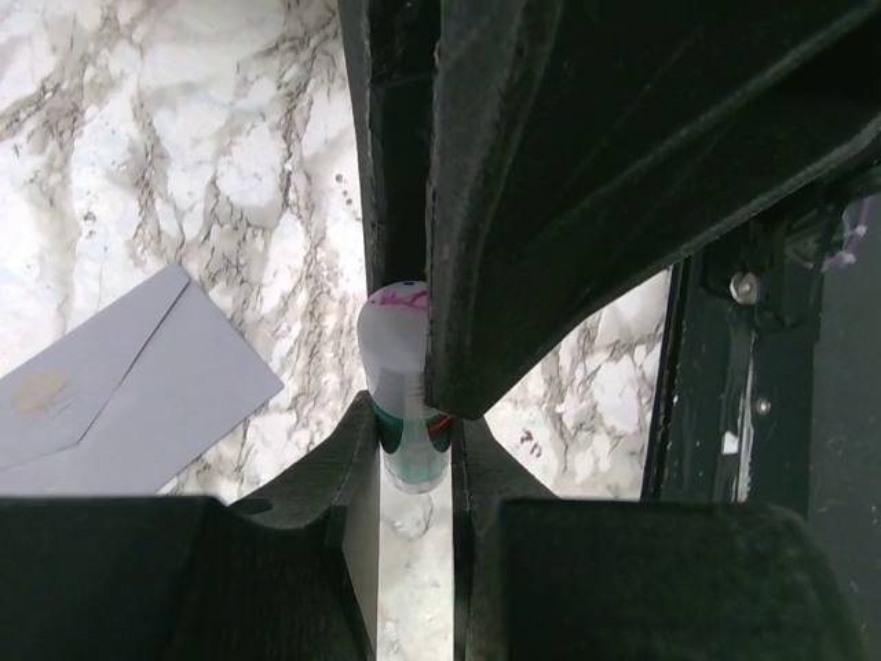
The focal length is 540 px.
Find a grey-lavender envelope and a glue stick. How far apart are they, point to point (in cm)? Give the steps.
Grey-lavender envelope: at (117, 393), depth ≈ 32.9 cm
Glue stick: at (399, 372), depth ≈ 9.9 cm
Difference across the image ≈ 19.5 cm
Depth difference = 32.9 - 9.9 = 23.0 cm
Distance = √(difference across the image² + depth difference²) = √(19.5² + 23.0²) = 30.2 cm
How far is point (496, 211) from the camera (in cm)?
6.5
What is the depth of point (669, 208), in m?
0.079
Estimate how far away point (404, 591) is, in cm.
10.8
